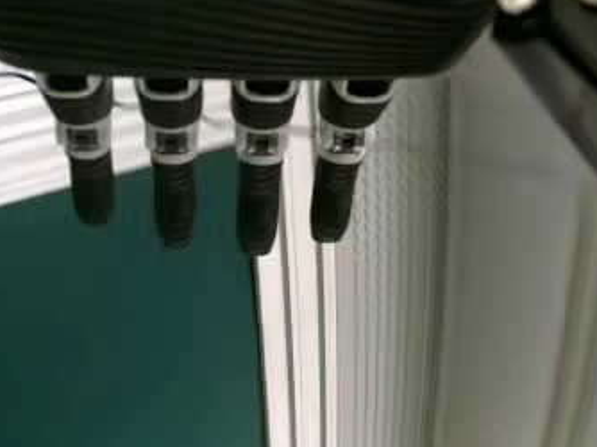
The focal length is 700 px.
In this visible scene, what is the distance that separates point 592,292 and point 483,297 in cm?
18.1

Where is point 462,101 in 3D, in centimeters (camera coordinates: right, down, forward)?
(21.6, -16.0, 90.3)

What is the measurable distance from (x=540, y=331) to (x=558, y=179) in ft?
0.71

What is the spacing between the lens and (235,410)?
0.83 m

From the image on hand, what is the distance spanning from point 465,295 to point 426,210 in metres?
0.15

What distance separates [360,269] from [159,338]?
0.970 feet

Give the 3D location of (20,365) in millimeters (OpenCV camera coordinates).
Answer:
(-262, 136, 624)

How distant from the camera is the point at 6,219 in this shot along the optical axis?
586 mm

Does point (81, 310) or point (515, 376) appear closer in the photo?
point (81, 310)

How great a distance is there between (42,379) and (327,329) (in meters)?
0.39

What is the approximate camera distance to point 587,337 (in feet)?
2.80

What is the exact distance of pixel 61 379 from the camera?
65.9 centimetres

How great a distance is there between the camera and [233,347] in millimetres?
805

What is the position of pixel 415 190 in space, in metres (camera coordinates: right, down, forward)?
(0.156, -0.044, 0.932)

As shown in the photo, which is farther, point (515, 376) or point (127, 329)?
point (515, 376)

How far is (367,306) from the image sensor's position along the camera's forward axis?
94.6 cm

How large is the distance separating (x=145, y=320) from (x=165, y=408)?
118 millimetres

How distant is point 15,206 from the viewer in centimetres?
58.9

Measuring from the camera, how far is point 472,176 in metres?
0.93

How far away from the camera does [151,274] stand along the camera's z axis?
0.70 meters
